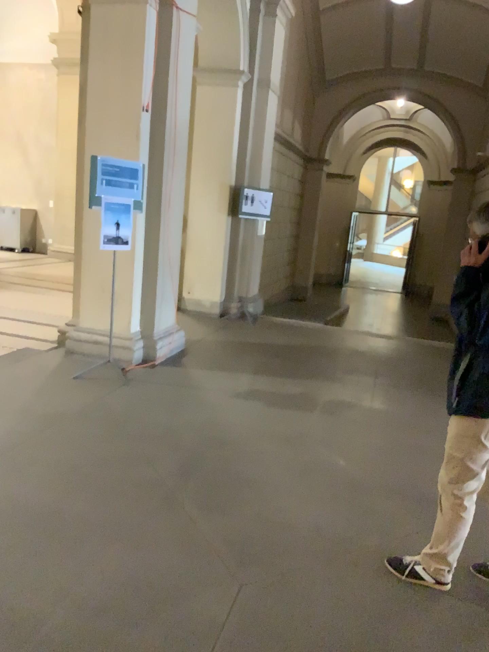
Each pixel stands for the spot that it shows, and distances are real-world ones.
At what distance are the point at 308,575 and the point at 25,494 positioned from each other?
148 centimetres

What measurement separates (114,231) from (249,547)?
284 centimetres

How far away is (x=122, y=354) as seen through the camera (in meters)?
4.97

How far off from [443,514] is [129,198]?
3.39 m

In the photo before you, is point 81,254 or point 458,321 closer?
point 458,321

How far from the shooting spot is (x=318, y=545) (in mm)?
2613

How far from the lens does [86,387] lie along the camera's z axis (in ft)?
14.4

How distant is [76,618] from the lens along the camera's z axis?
6.63 ft

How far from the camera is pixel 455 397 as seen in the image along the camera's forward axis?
2.19 metres

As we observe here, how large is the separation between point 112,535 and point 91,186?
279cm

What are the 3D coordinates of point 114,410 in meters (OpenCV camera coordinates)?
(-0.96, 0.63, 3.99)

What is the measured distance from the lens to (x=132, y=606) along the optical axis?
6.92 ft

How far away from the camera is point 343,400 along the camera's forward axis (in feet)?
15.3

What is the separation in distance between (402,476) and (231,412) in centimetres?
136

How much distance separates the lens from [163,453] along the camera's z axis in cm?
340

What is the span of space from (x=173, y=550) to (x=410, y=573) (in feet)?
3.50

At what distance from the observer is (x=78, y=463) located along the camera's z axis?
10.4 feet

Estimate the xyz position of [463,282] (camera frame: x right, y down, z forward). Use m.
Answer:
(0.85, -0.16, 2.13)

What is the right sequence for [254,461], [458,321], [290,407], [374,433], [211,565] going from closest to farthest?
[458,321], [211,565], [254,461], [374,433], [290,407]

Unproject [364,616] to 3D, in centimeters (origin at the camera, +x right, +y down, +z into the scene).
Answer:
(47, 116, 217)

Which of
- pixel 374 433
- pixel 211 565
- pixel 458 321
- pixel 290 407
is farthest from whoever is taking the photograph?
pixel 290 407

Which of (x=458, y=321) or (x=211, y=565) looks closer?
(x=458, y=321)
